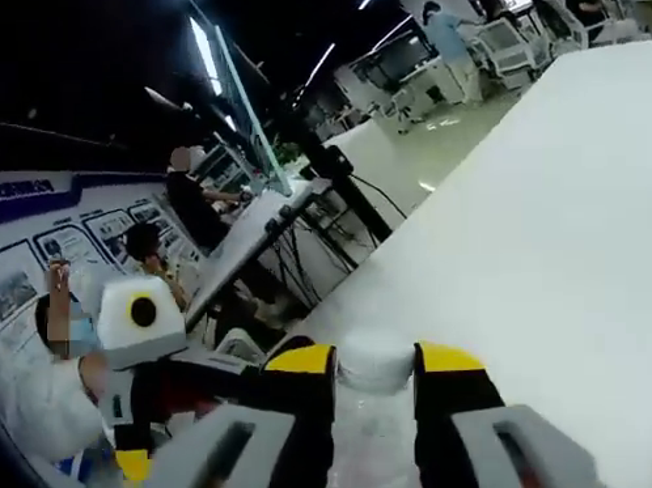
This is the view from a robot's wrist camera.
[request] How far is point [399, 185] from where the picture was taken? I need it in m. Answer in a sentence.
[reply] Point [399, 185] appears at a camera distance of 1.79 meters.
[request] Point [399, 185] is how far from point [517, 73]? I need it in m. Answer in a sentence.
[reply] Measured point to point, point [517, 73] and point [399, 185] are 1.76 meters apart.
[request] Depth to point [517, 73], please. I need it in m. Answer in a sentence.
[reply] The distance between the camera and point [517, 73] comes out to 1.77 meters.
[request] Distance between point [157, 216] and point [541, 177] please
I need it in m. Answer in a sentence.
[reply] Point [541, 177] lies at a distance from point [157, 216] of about 4.45 meters.
[request] Which one is less deep in the scene, point [174, 281] or point [541, 177]? Answer in a sentence.
[reply] Depth-wise, of point [174, 281] and point [541, 177], the nearer is point [541, 177].
[request] How far does point [157, 216] lie from the point of view of this shot? I need it in m. Answer in a sentence.
[reply] Along the camera's viewing axis, point [157, 216] is 3.65 meters out.
[request] For this photo, is point [587, 114] or point [578, 90] closer to the camera? Answer in a sentence.
[reply] Of the two, point [587, 114] and point [578, 90], the one nearest the camera is point [587, 114].
